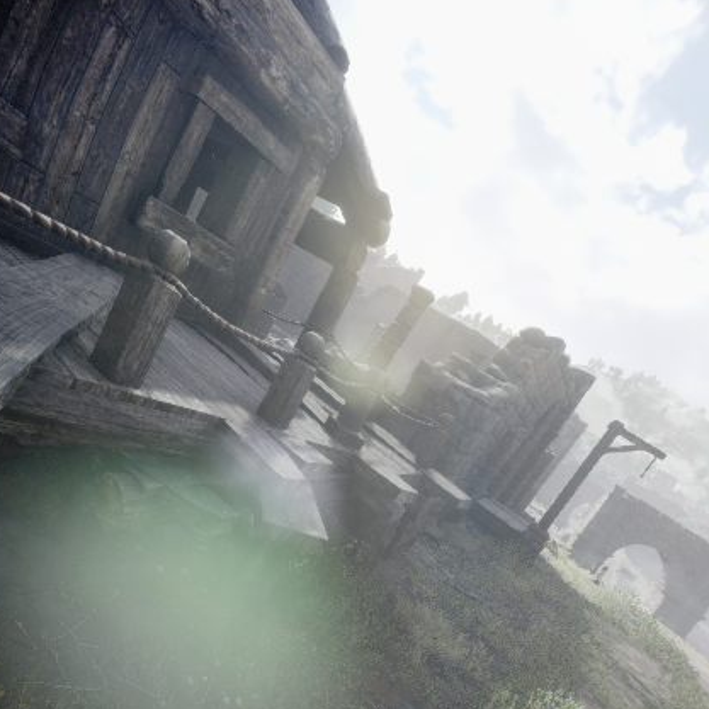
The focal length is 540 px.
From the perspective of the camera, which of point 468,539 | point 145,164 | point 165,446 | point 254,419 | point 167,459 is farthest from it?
point 468,539

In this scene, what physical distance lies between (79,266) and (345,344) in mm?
39018

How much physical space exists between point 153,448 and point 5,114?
2627 millimetres

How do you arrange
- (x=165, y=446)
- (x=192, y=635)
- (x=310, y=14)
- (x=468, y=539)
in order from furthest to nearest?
1. (x=468, y=539)
2. (x=310, y=14)
3. (x=192, y=635)
4. (x=165, y=446)

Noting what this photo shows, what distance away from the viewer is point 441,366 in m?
9.79

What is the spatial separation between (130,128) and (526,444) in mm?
17332

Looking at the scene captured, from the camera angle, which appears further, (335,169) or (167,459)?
(335,169)

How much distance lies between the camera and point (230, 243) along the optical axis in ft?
19.4

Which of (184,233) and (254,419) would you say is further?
(184,233)

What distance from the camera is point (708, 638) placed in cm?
5608

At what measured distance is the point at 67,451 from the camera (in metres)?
5.41

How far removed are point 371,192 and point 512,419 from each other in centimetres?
794

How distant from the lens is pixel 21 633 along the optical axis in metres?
3.41

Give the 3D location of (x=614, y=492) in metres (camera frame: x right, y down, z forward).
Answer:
(15.67, 8.45, 32.86)

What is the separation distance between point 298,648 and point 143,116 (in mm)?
4986

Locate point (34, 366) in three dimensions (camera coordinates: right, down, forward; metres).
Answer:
(-1.34, 0.06, 2.23)

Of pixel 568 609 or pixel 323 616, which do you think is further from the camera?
pixel 568 609

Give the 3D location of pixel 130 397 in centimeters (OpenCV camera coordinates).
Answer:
(-114, 22, 269)

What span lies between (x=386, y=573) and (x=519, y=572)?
21.9 ft

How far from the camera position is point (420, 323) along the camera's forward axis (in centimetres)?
4120

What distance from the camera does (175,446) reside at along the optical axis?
308 cm

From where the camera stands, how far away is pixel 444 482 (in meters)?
7.23

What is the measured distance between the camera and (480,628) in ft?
26.7
